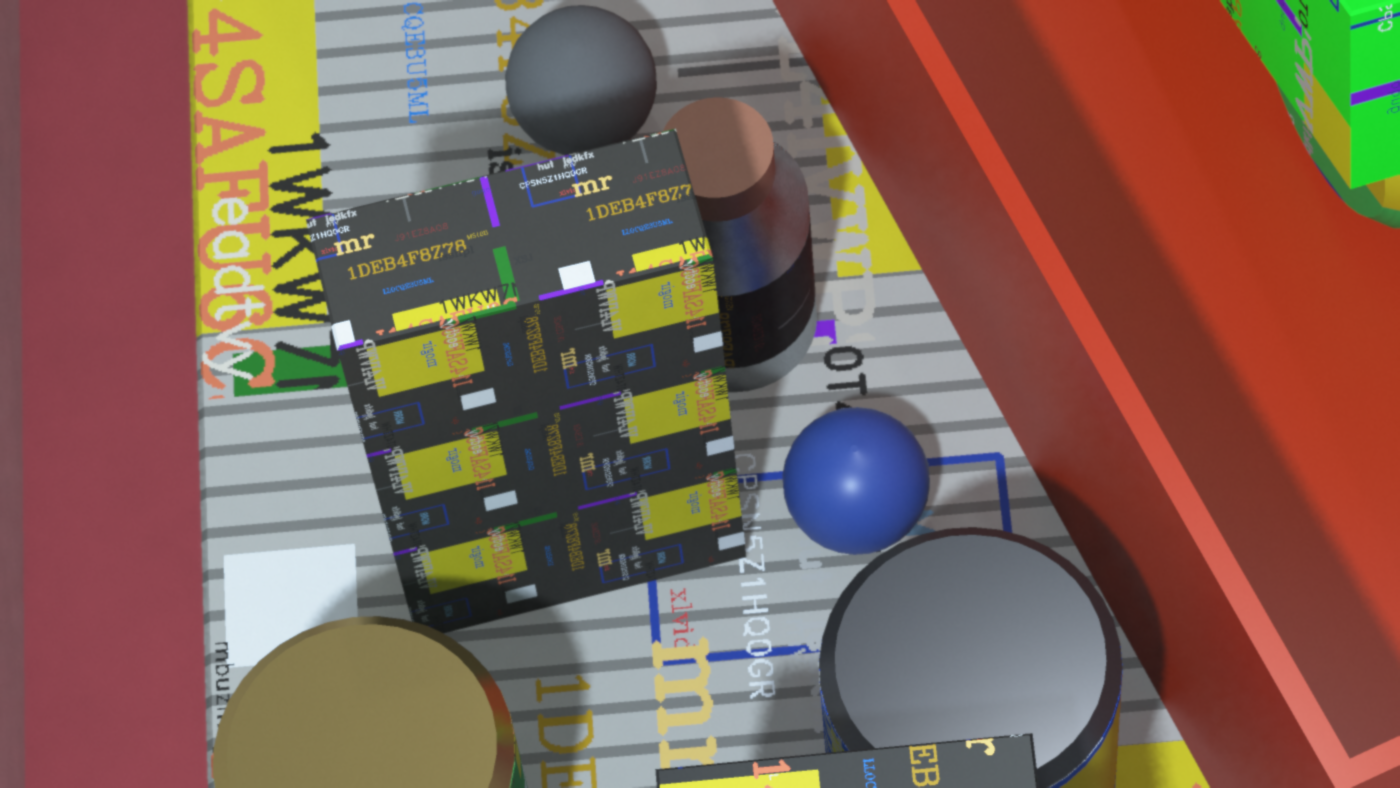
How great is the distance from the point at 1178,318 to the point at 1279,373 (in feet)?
0.11

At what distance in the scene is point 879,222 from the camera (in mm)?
1323

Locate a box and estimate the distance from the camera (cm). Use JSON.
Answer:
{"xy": [538, 380], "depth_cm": 115.7}

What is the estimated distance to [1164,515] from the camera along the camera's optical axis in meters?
1.16

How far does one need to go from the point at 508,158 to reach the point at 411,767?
25.6 cm

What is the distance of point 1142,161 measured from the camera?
132.4cm

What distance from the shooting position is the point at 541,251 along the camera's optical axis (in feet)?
3.69

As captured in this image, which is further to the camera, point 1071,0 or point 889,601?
point 1071,0

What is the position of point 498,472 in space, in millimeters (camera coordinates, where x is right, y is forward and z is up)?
(-51, 1196, -20)

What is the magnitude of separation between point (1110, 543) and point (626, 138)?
0.19 m

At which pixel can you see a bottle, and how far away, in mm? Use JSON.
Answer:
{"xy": [752, 238], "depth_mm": 1236}

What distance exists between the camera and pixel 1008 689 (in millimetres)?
1139

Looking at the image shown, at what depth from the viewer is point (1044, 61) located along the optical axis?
52.75 inches

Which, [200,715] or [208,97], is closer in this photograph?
[208,97]

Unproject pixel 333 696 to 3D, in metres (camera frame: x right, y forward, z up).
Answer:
(-0.090, 1.148, -0.074)

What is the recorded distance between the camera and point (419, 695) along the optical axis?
1146mm

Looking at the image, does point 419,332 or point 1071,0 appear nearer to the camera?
point 419,332

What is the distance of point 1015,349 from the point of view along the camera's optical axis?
1.24m

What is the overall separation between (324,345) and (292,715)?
19.3 cm
